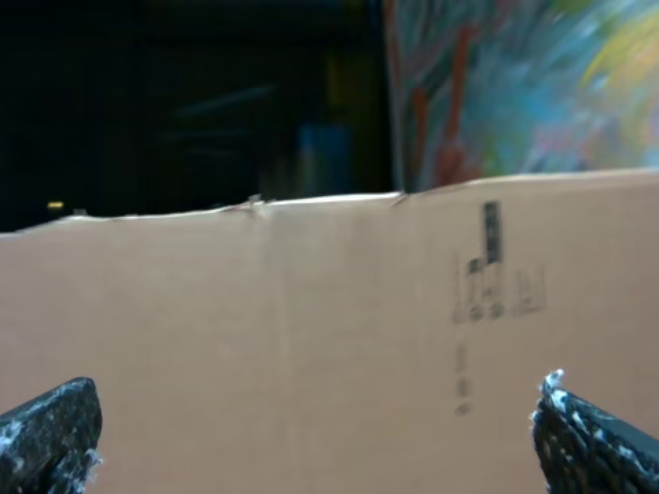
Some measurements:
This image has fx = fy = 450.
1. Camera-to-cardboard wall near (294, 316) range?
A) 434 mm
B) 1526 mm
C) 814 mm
A
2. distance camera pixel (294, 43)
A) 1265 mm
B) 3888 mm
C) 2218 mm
C
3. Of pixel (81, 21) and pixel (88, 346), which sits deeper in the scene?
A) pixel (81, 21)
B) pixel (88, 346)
A
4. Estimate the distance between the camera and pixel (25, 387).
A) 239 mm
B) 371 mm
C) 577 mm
B
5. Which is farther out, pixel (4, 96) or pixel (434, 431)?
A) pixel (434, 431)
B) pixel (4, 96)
B
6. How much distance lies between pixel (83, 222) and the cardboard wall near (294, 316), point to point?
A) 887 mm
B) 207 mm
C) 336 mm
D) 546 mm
B
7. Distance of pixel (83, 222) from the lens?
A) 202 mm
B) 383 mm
B
